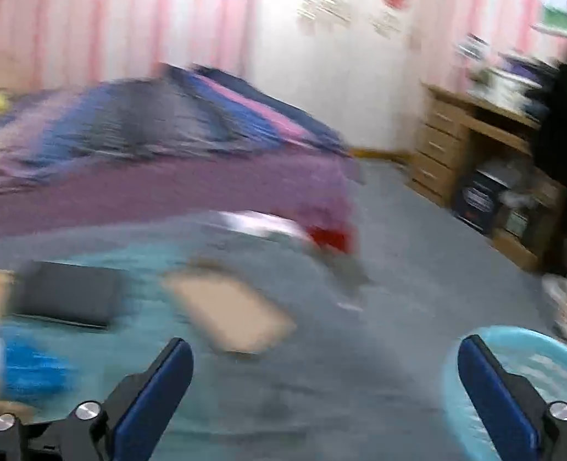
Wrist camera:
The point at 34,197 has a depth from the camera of 0.7 m.
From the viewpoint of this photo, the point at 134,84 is 1.9 m away.
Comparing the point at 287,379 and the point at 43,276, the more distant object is the point at 43,276.
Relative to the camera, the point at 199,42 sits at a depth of 2.4 m.
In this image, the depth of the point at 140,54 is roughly 2.3 m.
